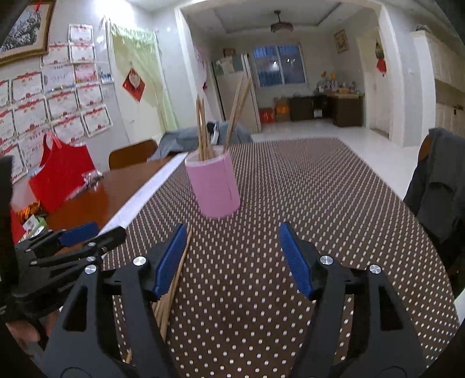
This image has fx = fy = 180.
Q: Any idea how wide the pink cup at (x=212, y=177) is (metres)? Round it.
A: Probably around 0.08m.
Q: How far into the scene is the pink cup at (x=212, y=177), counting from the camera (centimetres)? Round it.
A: The depth is 29cm.
